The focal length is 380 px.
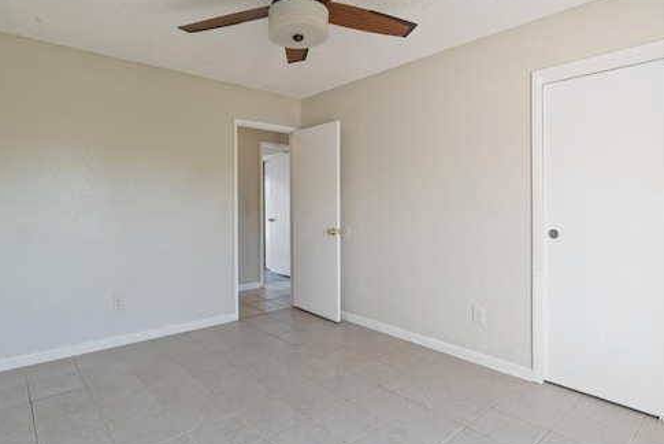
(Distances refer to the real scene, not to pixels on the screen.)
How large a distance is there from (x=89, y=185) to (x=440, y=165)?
112 inches

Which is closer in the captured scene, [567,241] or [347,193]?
[567,241]

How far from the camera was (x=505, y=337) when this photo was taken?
2867 mm

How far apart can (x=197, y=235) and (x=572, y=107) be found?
124 inches

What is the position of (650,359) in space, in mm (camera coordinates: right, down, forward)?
(1785, 770, 2358)

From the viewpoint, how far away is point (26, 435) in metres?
1.92

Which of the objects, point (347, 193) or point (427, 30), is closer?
point (427, 30)

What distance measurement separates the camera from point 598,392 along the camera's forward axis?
253cm

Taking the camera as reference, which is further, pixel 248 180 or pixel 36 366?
pixel 248 180

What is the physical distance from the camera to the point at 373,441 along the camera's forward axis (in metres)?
2.01

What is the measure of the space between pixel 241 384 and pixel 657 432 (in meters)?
2.33

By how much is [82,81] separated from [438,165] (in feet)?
9.68

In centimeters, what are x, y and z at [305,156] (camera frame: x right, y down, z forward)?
(-30, -72, 418)

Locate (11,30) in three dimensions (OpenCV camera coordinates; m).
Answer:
(-2.28, -1.36, 2.51)

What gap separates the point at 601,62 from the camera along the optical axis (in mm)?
2405

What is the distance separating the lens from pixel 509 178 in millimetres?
2798

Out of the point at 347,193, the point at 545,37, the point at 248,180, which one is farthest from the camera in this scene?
the point at 248,180

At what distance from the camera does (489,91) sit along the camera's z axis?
9.41 ft

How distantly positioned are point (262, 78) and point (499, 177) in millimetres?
2314

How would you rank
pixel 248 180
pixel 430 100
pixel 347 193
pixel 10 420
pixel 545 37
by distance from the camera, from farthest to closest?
1. pixel 248 180
2. pixel 347 193
3. pixel 430 100
4. pixel 545 37
5. pixel 10 420

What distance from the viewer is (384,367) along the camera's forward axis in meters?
2.89

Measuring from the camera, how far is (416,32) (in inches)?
108

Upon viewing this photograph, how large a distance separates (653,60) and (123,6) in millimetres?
3107
